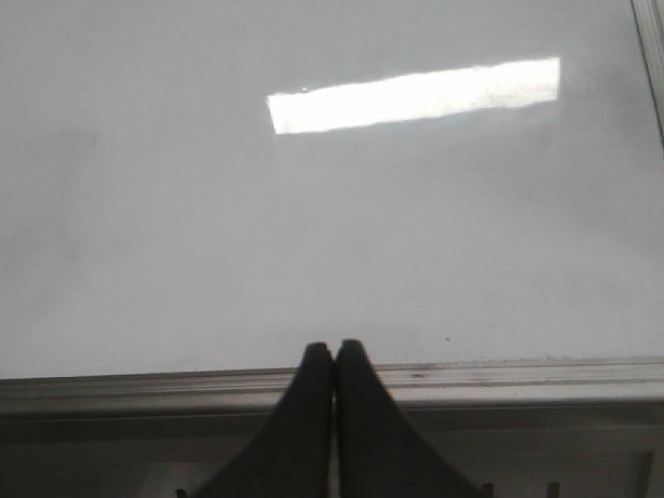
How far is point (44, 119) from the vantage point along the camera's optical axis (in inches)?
12.43

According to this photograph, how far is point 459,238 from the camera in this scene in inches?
10.72

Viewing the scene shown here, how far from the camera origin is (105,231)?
29.6cm

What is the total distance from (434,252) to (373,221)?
0.036 metres

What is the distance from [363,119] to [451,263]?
9.4cm

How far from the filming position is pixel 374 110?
0.295 metres

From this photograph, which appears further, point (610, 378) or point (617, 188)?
point (617, 188)

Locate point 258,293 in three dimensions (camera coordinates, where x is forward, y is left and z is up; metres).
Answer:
(0.278, 0.038, -0.023)

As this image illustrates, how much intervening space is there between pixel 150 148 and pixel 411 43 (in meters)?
0.162

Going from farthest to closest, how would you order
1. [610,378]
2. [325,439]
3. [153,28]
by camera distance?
1. [153,28]
2. [610,378]
3. [325,439]

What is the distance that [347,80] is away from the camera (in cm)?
30.1

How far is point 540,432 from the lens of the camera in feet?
0.828

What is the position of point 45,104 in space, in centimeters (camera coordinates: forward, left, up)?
(31.8, 17.1, 8.6)

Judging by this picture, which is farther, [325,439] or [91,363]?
[91,363]

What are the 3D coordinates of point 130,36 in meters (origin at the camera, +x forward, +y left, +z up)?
(0.324, 0.123, 0.130)

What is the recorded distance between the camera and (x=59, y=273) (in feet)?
0.962

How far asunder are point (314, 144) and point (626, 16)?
186mm

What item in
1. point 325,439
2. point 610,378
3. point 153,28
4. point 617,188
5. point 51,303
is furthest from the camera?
point 153,28

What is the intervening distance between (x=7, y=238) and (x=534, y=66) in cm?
30.9

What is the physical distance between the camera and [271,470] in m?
0.070

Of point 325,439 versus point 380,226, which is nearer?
point 325,439

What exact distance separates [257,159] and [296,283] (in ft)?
0.245

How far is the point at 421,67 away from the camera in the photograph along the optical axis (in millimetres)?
298
